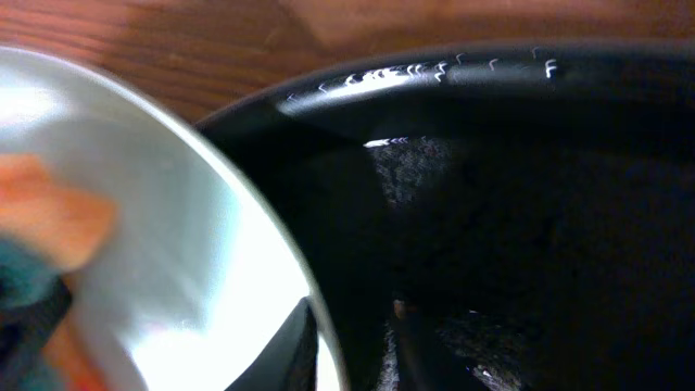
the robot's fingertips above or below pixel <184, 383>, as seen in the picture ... Above.
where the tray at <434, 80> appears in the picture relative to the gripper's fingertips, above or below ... Above.
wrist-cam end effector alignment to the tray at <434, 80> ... Right 2.0 cm; up 6.1 cm.
